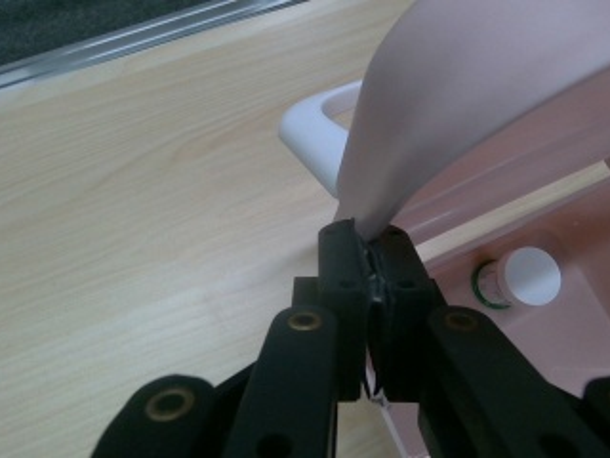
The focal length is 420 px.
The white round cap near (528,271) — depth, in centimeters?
Looks like 27.9 cm.

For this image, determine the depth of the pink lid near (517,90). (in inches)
The pink lid near (517,90) sits about 2.6 in away.

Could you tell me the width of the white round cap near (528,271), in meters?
Best guess: 0.039 m.

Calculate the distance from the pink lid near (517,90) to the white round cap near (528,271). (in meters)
0.244 m or so.

